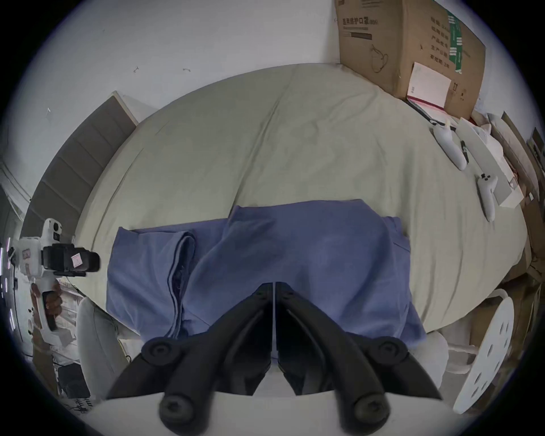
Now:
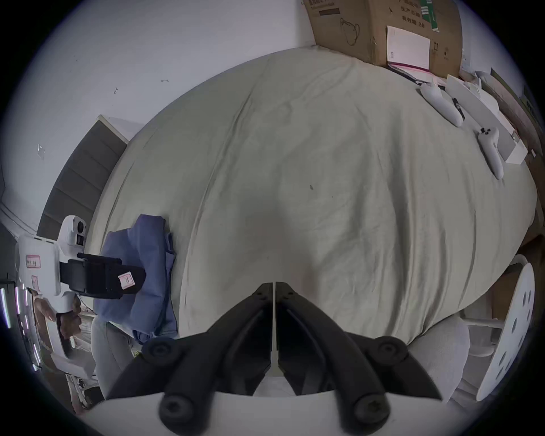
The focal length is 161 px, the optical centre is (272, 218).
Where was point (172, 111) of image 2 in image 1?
[191, 104]
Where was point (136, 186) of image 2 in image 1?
[148, 174]
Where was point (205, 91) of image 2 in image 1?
[228, 90]
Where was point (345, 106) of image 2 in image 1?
[367, 136]
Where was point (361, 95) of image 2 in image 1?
[381, 127]
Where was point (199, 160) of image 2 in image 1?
[223, 162]
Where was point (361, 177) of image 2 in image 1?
[374, 207]
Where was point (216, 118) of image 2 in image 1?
[241, 122]
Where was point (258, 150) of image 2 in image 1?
[285, 165]
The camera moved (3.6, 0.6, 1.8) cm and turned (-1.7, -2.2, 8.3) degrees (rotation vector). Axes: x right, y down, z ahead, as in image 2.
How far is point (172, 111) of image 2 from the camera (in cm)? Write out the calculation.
Match in image 1: (191, 104)
Lens distortion: too large to triangulate
Depth ≈ 55.6 cm
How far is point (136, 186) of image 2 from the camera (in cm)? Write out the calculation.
Match in image 1: (148, 174)
Lens distortion: too large to triangulate
Depth ≈ 33.3 cm
